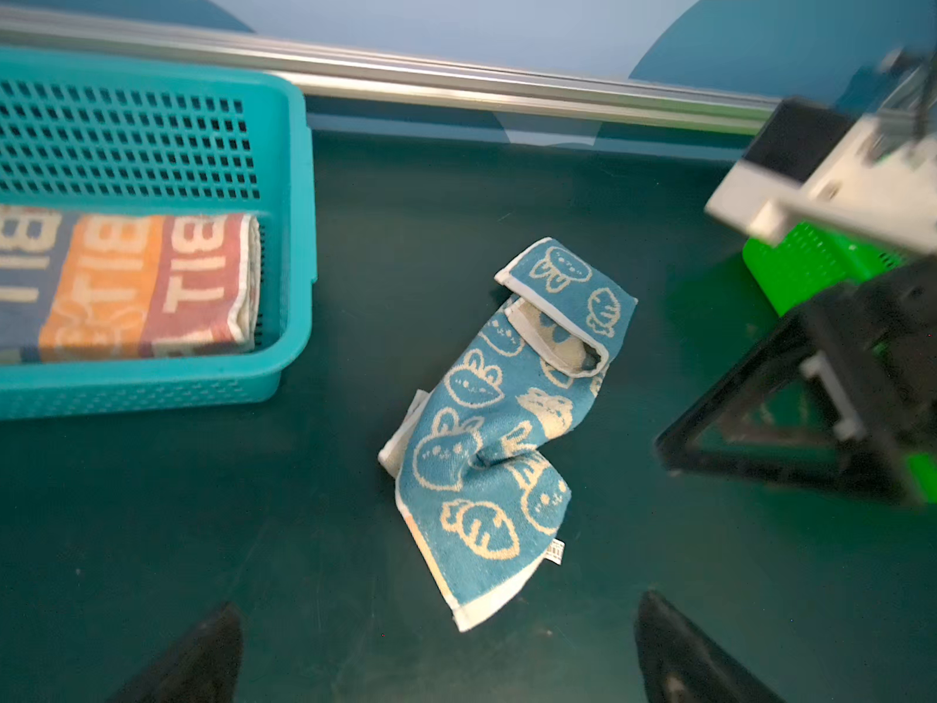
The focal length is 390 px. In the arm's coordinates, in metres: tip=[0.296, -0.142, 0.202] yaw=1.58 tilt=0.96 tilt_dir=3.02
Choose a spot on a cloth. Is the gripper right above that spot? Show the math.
Cloth: at (2, 284)
Spot straight below the gripper: (381, 588)
Gap right in the image ≈ -0.275 m
Gap up in the image ≈ 0.180 m
Image right, in the arm's axes = (cos(yaw), sin(yaw)) = (cos(1.58), sin(1.58)) = (-0.009, 1.000)
Image up, in the arm's axes = (-sin(yaw), cos(yaw)) = (-1.000, -0.009)
Move = gap right × image right + gap up × image up = -0.275 × (-0.009, 1.000) + 0.180 × (-1.000, -0.009) = (-0.178, -0.277) m
New position = tip + move = (0.296, -0.142) + (-0.178, -0.277) = (0.118, -0.419) m
Distance to move = √((-0.178)² + (-0.277)²) = 0.329 m
Lined up (within 0.02 m)? 0.329 ≥ 0.02, so no
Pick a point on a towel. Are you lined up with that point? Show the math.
Towel: at (482, 496)
Spot straight below the gripper: (381, 588)
Gap right in the image ≈ 0.065 m
Gap up in the image ≈ 0.051 m
Image right, in the arm's axes = (cos(yaw), sin(yaw)) = (cos(1.58), sin(1.58)) = (-0.009, 1.000)
Image up, in the arm's axes = (-sin(yaw), cos(yaw)) = (-1.000, -0.009)
Move = gap right × image right + gap up × image up = 0.065 × (-0.009, 1.000) + 0.051 × (-1.000, -0.009) = (-0.052, 0.065) m
New position = tip + move = (0.296, -0.142) + (-0.052, 0.065) = (0.244, -0.077) m
Distance to move = √((-0.052)² + 0.065²) = 0.083 m
Lined up (within 0.02 m)? 0.083 ≥ 0.02, so no
